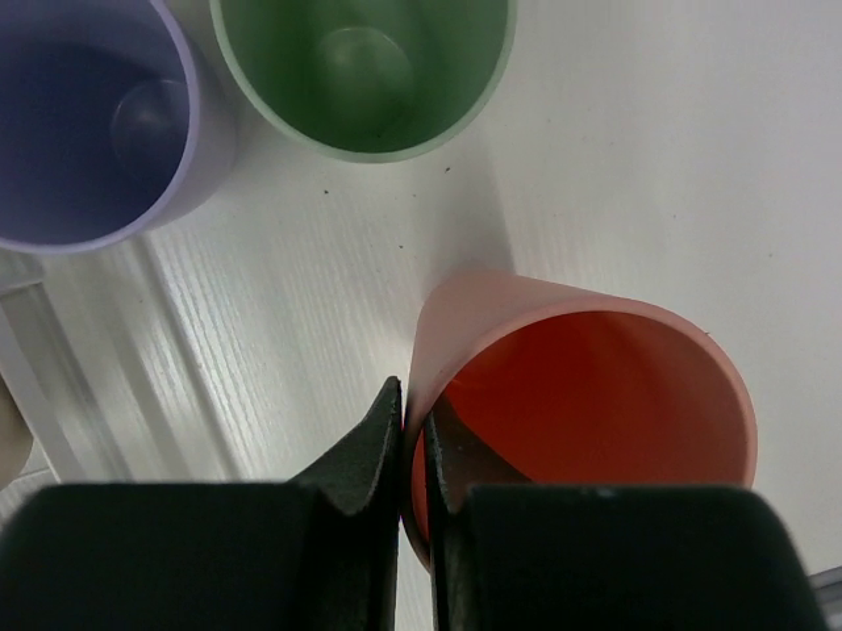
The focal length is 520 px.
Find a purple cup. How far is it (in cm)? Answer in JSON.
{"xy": [119, 137], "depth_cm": 21.9}
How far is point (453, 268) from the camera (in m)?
0.255
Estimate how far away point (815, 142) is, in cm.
26.6
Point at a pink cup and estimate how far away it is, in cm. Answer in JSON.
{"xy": [586, 387], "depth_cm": 19.7}
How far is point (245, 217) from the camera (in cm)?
23.6
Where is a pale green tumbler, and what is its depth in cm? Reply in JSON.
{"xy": [366, 79], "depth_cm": 22.9}
